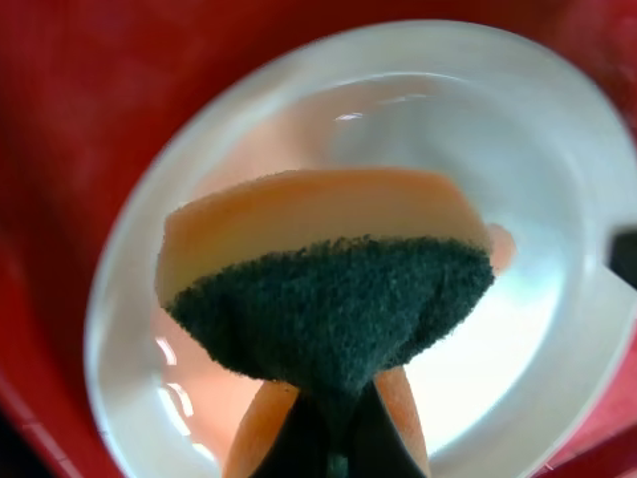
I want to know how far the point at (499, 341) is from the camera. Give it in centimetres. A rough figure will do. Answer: Around 17cm.
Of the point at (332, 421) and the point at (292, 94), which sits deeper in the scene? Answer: The point at (292, 94), it's more distant.
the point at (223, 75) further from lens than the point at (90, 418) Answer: No
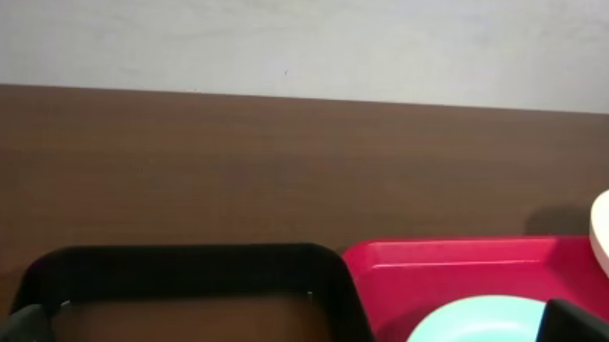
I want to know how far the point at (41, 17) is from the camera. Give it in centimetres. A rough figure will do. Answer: Around 54cm.
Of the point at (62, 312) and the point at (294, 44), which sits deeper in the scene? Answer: The point at (294, 44), it's more distant.
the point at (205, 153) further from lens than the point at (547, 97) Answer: No
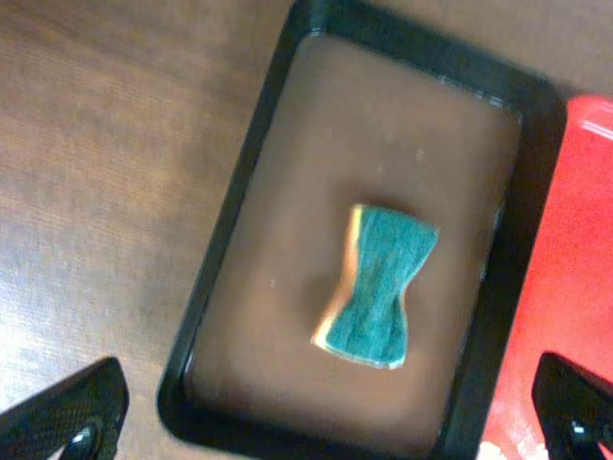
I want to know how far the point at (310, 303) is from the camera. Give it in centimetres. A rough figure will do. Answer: Around 27cm.
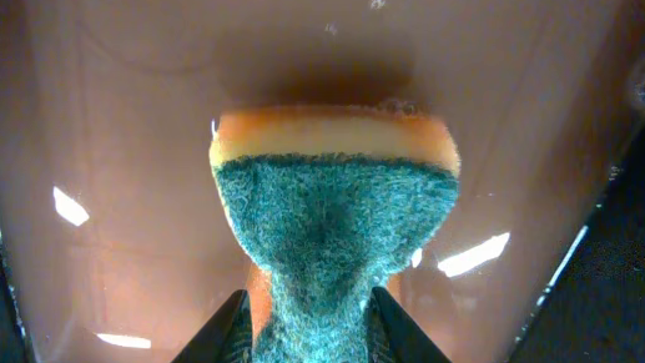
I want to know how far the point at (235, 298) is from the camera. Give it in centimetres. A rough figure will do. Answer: Around 9cm.
